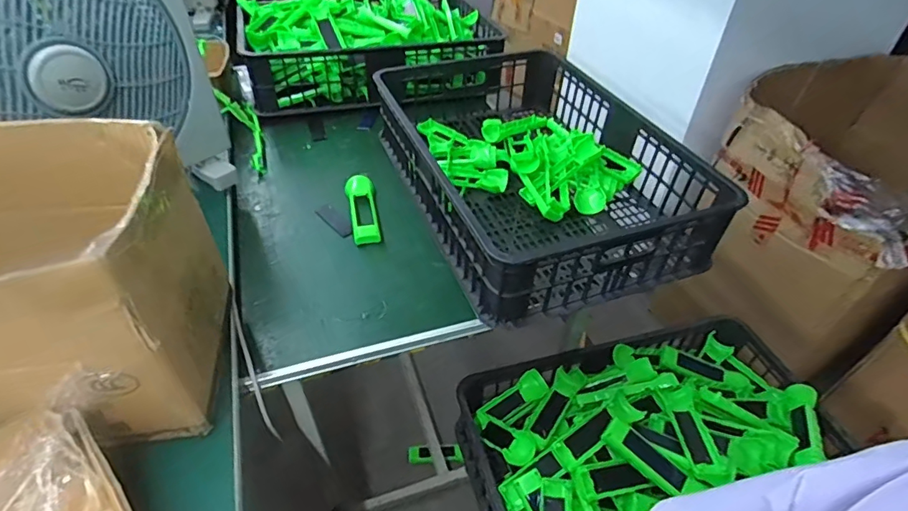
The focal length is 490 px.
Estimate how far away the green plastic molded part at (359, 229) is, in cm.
83.7
